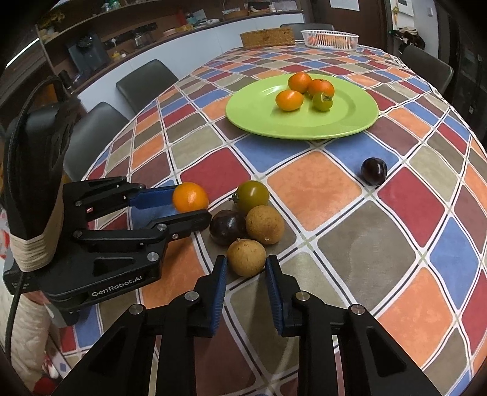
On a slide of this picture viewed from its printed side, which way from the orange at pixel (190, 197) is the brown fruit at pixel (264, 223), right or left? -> right
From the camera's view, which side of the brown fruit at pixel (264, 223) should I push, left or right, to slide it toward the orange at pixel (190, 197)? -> right
